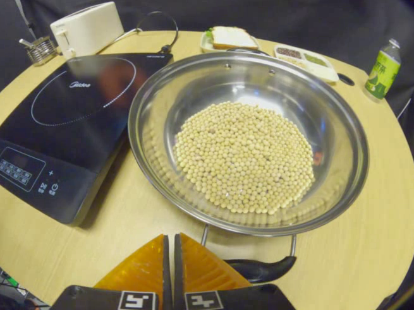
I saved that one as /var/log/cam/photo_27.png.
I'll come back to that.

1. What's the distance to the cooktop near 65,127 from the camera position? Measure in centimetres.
21.4 centimetres
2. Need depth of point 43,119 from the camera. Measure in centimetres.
21.9 centimetres
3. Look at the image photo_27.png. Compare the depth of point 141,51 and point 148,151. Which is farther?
Point 141,51
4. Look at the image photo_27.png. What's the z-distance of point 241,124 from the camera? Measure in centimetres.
28.4 centimetres
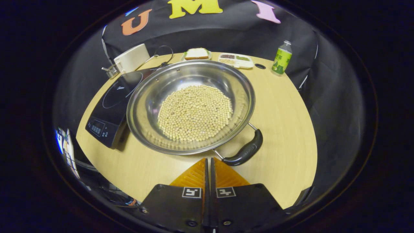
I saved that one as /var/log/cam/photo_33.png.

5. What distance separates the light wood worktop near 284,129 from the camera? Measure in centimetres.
22.2 centimetres
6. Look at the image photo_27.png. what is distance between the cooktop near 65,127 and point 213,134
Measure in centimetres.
19.8 centimetres
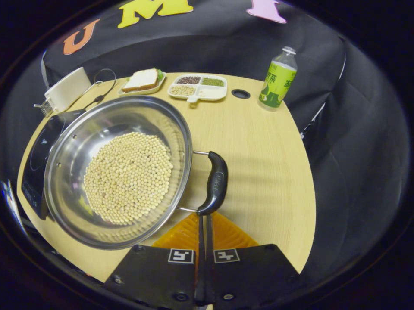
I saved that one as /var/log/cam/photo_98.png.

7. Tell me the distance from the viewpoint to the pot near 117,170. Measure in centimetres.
20.7 centimetres
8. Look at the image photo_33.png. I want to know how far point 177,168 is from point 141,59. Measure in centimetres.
71.9 centimetres
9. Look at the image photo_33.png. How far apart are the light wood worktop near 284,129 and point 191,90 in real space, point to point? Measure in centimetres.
28.5 centimetres
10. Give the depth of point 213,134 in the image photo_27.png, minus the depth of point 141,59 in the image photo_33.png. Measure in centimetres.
-19.3 centimetres
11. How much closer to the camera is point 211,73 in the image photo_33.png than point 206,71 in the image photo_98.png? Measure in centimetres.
26.8 centimetres
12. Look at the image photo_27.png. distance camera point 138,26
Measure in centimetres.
51.4 centimetres
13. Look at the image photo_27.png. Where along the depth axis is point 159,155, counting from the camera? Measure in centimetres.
22.1 centimetres
